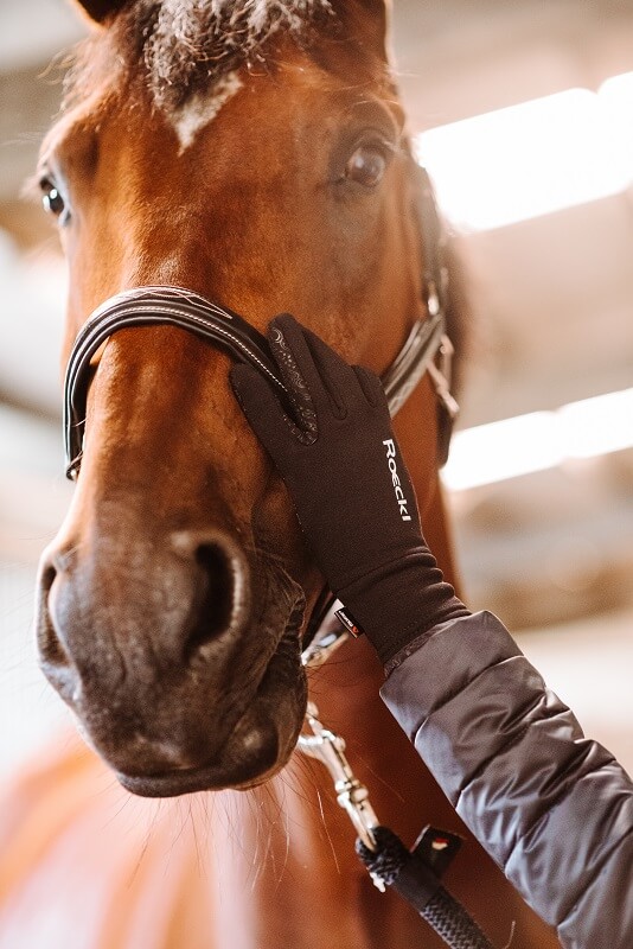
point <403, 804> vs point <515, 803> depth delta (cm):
18.3
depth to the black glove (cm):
82.5
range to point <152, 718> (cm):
70.7
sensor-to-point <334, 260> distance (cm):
90.6
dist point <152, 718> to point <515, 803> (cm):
22.7
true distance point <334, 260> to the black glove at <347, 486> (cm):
17.7
